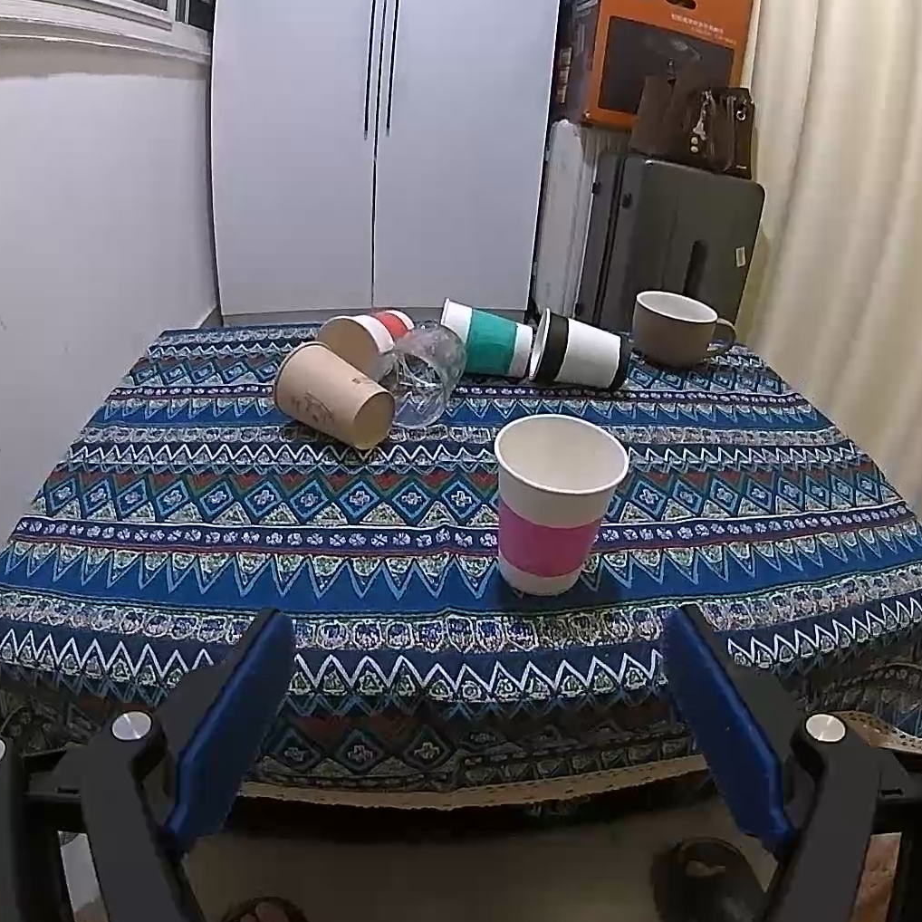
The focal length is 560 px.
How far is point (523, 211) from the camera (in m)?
1.593
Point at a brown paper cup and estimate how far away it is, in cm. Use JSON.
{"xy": [335, 406], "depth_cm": 41.7}
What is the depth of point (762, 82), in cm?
106.3
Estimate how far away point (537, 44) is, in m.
1.275
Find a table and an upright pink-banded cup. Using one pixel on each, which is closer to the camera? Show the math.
Table: at (208, 551), depth: about 34.0 cm
Upright pink-banded cup: at (557, 514), depth: about 29.1 cm
Compare the depths: 29.1 < 34.0
Closer to the camera: upright pink-banded cup
